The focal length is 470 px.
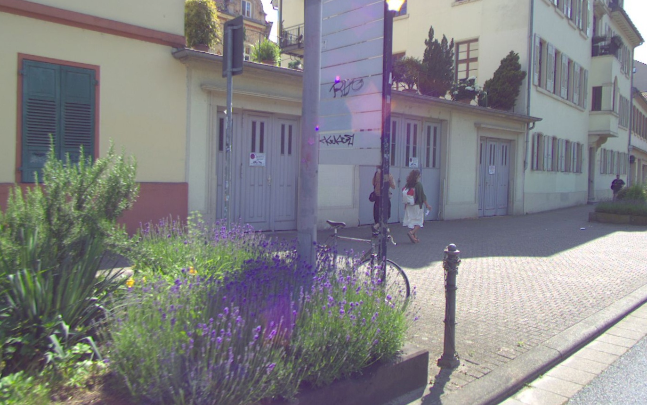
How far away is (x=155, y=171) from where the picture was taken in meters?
9.06

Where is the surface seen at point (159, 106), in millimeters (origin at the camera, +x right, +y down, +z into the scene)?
(-3265, -1831, 9022)

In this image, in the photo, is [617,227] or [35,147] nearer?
[35,147]

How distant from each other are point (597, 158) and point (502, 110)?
15048mm

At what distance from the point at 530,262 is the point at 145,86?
25.3ft

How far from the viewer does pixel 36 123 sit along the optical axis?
746 cm

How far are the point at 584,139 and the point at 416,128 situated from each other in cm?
1527

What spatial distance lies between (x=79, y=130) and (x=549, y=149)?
1892 cm

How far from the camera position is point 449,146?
15.3m

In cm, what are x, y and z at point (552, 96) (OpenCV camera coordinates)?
(990, -445, 2082)

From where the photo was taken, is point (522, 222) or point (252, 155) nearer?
point (252, 155)

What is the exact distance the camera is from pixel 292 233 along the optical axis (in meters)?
11.1

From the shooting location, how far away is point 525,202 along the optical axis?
61.4 feet

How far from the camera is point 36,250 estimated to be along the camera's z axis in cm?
372

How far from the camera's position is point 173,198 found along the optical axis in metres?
9.31

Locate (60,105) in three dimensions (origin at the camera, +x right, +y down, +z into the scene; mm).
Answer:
(-4577, -1611, 7763)

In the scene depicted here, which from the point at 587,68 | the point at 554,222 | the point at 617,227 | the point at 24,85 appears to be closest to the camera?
the point at 24,85

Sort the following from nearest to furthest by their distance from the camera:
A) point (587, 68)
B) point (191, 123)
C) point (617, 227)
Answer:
point (191, 123) < point (617, 227) < point (587, 68)

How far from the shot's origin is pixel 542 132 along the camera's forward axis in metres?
20.0

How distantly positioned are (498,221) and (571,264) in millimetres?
7535

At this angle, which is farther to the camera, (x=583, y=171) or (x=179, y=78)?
(x=583, y=171)

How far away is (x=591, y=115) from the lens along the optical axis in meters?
26.2

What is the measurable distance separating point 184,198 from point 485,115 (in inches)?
450
